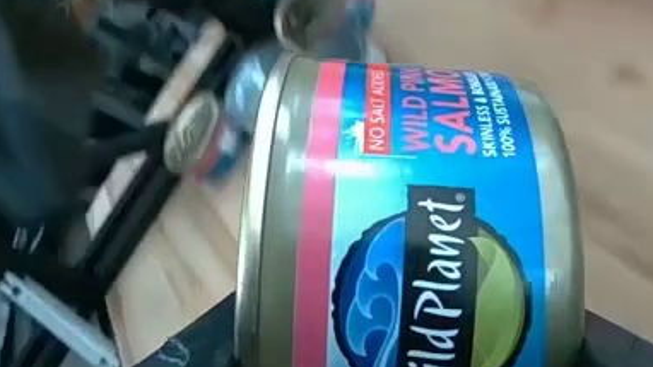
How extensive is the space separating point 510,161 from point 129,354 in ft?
1.82

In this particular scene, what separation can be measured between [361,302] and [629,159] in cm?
25.6

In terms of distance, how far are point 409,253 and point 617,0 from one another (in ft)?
1.04

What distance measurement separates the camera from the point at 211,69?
63.2 cm

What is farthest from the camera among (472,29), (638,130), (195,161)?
(195,161)

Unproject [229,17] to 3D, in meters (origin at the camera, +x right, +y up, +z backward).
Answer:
(-0.098, 0.168, -0.575)

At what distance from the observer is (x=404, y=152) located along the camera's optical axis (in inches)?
3.12

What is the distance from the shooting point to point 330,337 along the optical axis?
7.3 centimetres

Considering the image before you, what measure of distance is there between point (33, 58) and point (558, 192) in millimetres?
166

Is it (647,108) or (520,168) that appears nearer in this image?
(520,168)

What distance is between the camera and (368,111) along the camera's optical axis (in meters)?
0.08

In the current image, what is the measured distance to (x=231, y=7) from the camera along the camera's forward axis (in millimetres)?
565

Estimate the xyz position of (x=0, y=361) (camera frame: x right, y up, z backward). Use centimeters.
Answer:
(-170.8, -93.4, -292.1)

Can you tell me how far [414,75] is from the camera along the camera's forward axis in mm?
94

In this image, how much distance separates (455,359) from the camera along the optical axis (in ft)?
0.24

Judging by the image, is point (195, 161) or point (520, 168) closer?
point (520, 168)

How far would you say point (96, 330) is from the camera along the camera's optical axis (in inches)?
23.45

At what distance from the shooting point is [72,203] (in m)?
0.16

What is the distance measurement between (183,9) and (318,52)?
0.595 feet

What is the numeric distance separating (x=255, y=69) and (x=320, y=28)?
8.4 cm

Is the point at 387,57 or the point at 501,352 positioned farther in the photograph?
the point at 387,57

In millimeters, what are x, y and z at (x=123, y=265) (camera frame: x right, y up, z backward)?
(-232, -94, -642)

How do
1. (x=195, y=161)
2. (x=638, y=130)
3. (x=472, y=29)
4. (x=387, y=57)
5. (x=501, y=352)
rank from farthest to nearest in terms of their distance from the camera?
(x=195, y=161) > (x=387, y=57) > (x=472, y=29) > (x=638, y=130) > (x=501, y=352)
